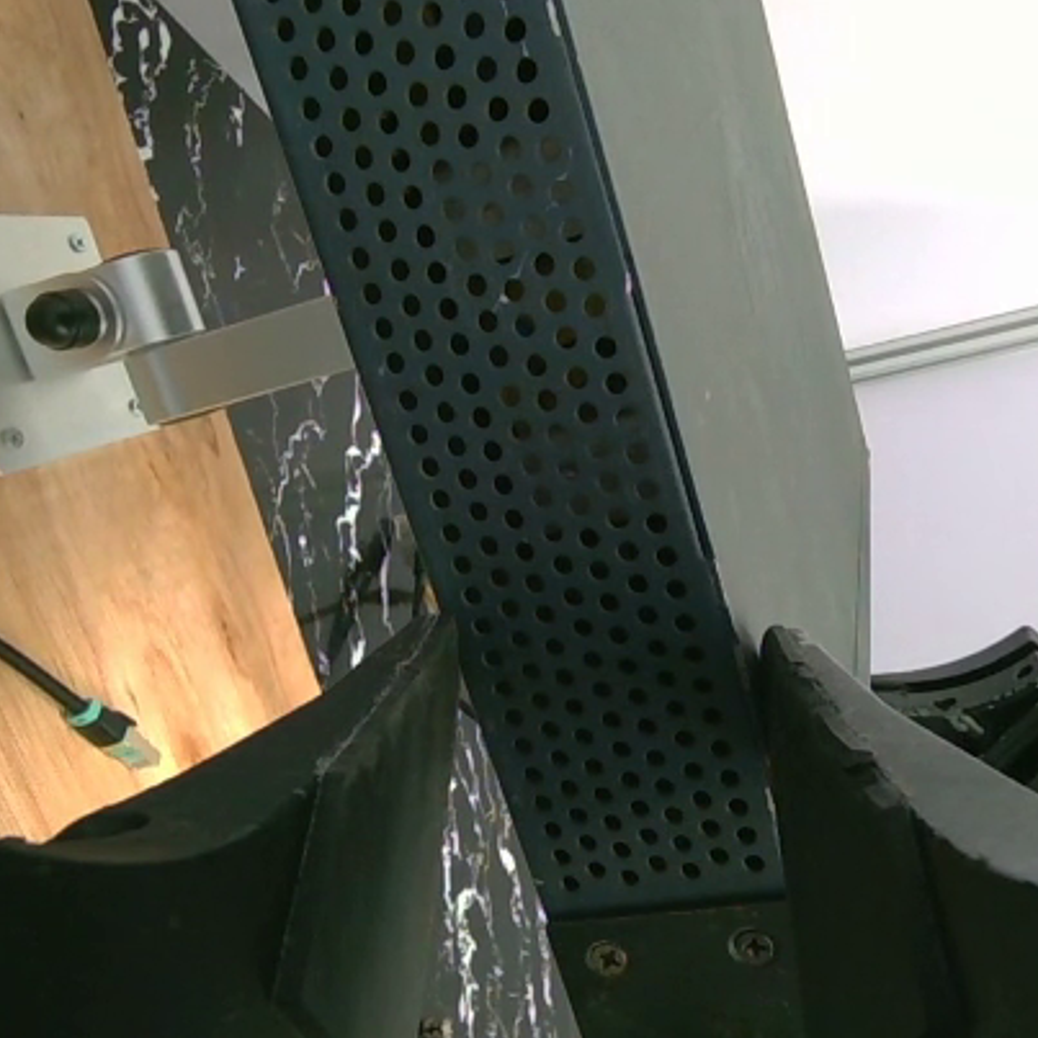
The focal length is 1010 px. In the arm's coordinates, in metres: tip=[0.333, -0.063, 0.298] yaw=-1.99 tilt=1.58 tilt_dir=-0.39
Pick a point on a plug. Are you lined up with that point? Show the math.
Plug: pixel (112, 730)
Where the gripper would land if lowered vertically: (614, 649)
Error right in the image ≈ 0.147 m (measured in the arm's xy plane; from this camera angle, the point appears left of the landing spot)
Error up in the image ≈ 0.117 m (measured in the arm's xy plane; from this camera angle, the point appears below the landing spot)
Image right, in the arm's axes = (cos(yaw), sin(yaw)) = (cos(-1.99), sin(-1.99)) = (-0.407, -0.913)
Image up, in the arm's axes = (-sin(yaw), cos(yaw)) = (0.913, -0.407)
Move = error right × image right + error up × image up = 0.147 × (-0.407, -0.913) + 0.117 × (0.913, -0.407) = (0.047, -0.182) m
Goal = tip + move = (0.333, -0.063) + (0.047, -0.182) = (0.380, -0.245) m
Length of the move = √(0.047² + (-0.182)²) = 0.188 m
Lined up (within 0.02 m)? 0.188 ≥ 0.02, so no
